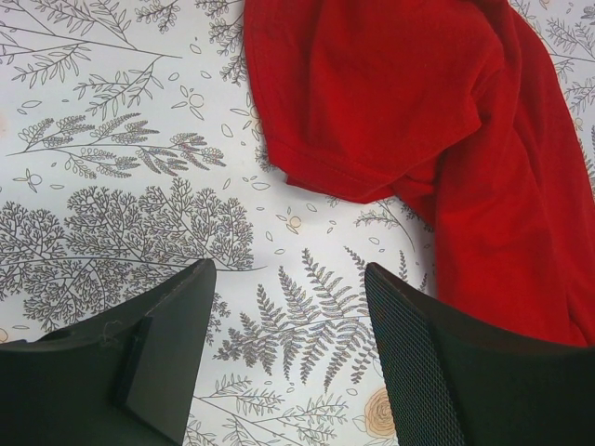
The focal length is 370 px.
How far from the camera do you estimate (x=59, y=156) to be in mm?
196

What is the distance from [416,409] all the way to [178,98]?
0.195 meters

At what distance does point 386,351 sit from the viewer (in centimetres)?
11.8

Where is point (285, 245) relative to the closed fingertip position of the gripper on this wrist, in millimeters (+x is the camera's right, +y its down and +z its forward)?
(-1, -6, 85)

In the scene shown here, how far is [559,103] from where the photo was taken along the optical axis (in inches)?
10.29

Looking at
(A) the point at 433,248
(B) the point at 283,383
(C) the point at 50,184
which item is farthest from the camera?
(A) the point at 433,248

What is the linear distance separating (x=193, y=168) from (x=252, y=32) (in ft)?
0.284

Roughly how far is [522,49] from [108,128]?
264mm

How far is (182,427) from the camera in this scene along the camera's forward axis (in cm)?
11.2

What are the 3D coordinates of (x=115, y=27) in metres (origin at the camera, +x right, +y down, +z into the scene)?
(-0.096, -0.109, 0.198)

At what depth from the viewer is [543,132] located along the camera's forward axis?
260 millimetres

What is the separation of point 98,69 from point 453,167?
21.3cm

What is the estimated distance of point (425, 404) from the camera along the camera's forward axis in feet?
0.273

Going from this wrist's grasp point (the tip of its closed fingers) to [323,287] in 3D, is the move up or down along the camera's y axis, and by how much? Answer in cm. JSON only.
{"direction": "down", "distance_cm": 2.3}

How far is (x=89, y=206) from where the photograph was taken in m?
0.202

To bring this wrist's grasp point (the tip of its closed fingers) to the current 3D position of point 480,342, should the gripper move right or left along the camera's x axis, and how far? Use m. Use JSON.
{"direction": "right", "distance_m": 0.039}

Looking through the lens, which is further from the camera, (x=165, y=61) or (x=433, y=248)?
(x=433, y=248)

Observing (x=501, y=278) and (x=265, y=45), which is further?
(x=501, y=278)

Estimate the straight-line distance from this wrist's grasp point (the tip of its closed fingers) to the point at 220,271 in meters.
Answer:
0.087

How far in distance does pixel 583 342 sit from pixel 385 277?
0.961 ft

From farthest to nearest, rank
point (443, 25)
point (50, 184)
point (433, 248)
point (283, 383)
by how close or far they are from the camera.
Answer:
1. point (433, 248)
2. point (283, 383)
3. point (50, 184)
4. point (443, 25)

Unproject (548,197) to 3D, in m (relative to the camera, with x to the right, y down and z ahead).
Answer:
(0.198, -0.022, 0.276)

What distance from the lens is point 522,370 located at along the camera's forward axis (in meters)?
0.048

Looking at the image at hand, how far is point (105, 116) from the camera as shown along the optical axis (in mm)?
200

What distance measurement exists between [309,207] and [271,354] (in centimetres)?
9.9

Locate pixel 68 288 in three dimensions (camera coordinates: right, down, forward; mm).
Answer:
(-124, 35, 202)
